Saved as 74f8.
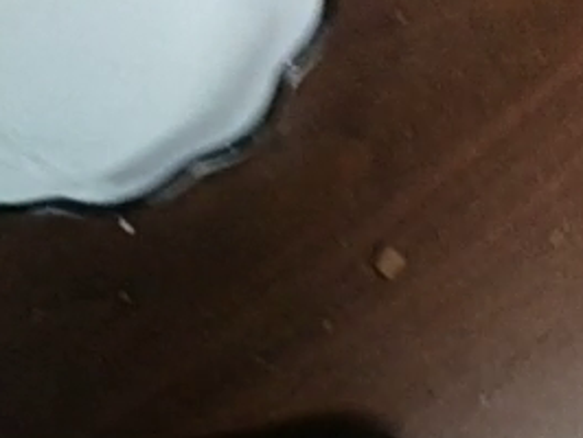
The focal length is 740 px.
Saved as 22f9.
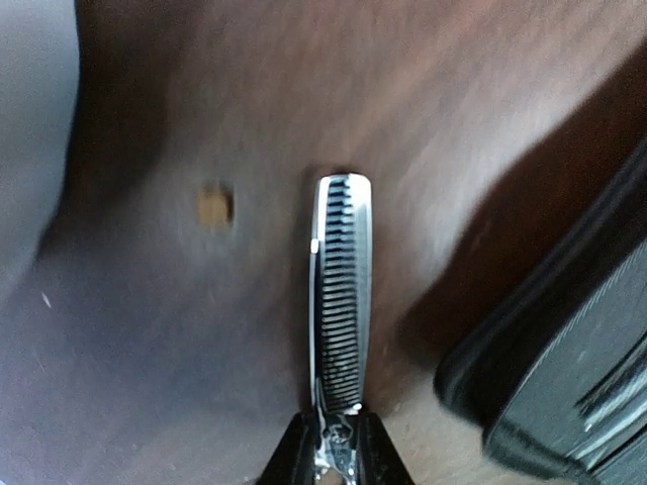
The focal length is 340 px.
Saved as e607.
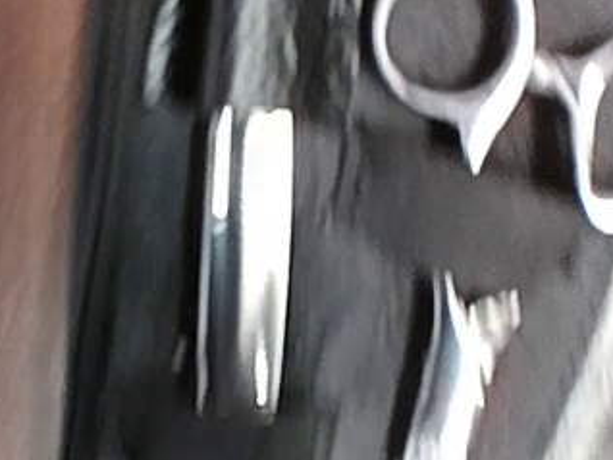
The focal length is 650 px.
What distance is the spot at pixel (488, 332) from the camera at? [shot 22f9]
0.063 metres.

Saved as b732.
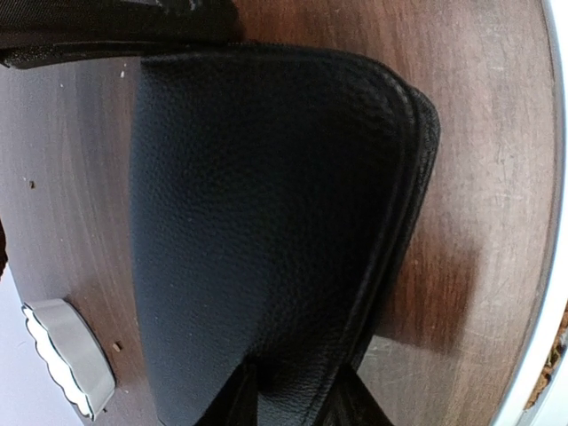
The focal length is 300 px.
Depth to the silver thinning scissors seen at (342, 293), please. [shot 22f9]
0.076 metres.

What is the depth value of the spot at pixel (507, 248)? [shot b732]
0.079 metres.

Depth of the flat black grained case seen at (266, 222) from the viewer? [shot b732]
0.079 metres.

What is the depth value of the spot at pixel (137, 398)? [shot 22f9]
0.097 metres.

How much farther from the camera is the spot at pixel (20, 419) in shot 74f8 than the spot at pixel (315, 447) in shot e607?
0.103 metres.

